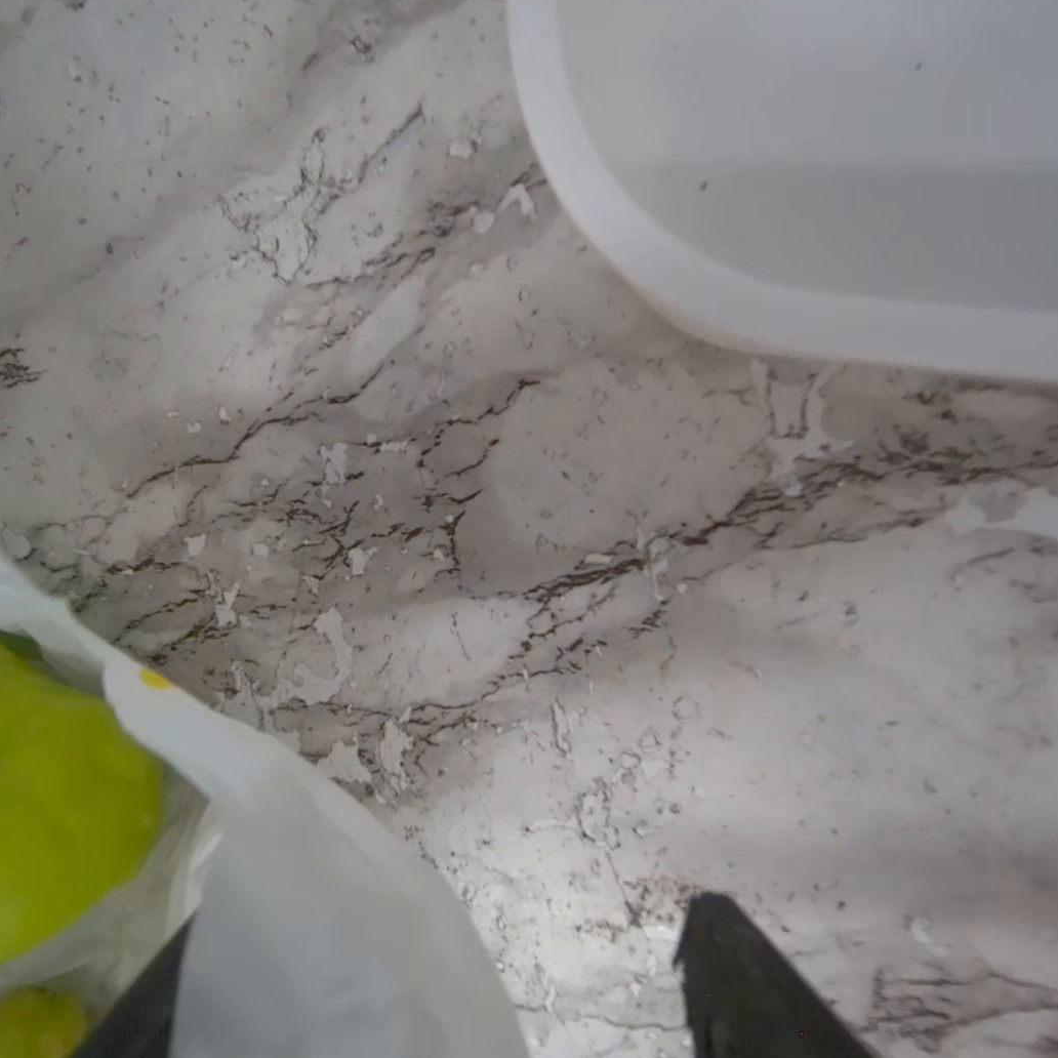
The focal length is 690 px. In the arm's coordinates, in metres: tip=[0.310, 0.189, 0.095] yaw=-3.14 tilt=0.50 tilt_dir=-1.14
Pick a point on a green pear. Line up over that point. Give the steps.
Green pear: at (14, 804)
Going straight down, the gripper lands at: (524, 755)
Error right in the image ≈ -0.098 m
Error up in the image ≈ 0.000 m
Image right, in the arm's axes = (cos(yaw), sin(yaw)) = (cos(-3.14), sin(-3.14)) = (-1.000, -0.002)
Image up, in the arm's axes = (-sin(yaw), cos(yaw)) = (0.002, -1.000)
Move = error right · image right + error up · image up = -0.098 · (-1.000, -0.002) + 0.000 · (0.002, -1.000) = (0.098, 0.000) m
Goal = tip + move = (0.310, 0.189) + (0.098, 0.000) = (0.408, 0.189) m
Distance to move = √(0.098² + 0.000²) = 0.098 m
Lined up to begin with (within 0.02 m)? 0.098 ≥ 0.02, so no
